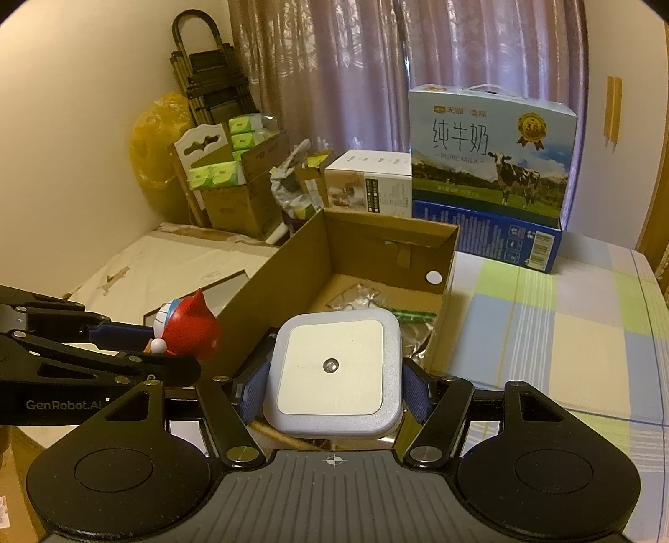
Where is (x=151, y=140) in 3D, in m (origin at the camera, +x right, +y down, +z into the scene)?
(-0.796, -0.648, 1.103)

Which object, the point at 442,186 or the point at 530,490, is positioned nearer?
the point at 530,490

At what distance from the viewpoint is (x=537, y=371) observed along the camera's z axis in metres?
0.342

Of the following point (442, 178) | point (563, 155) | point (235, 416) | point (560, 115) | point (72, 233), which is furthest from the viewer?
point (72, 233)

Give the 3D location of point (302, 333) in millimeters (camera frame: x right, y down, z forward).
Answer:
(-14, 21, 142)

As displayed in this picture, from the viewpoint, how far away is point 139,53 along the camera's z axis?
94.8 cm

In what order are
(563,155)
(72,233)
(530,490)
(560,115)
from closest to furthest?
(530,490) → (560,115) → (563,155) → (72,233)

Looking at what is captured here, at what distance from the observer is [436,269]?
0.443m

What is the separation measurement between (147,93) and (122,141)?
10.58 inches

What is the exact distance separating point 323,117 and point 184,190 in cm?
78.5

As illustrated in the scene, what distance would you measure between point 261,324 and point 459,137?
405 mm

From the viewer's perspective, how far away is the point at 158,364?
5.55 inches

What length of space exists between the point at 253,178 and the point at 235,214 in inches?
6.30

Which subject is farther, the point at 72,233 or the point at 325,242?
the point at 72,233

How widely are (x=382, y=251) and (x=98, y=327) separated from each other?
38.9 cm

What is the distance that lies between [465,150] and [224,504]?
20.31 inches

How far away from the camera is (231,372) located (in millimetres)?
349

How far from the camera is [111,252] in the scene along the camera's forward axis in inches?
49.72

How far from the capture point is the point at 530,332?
39.0cm

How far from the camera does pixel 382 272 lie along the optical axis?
0.493 metres

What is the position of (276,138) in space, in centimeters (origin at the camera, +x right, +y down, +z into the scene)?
(-23.1, -61.8, 118.1)

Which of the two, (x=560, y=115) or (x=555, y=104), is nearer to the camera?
(x=560, y=115)

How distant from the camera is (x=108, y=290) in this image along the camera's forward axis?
1.086 m
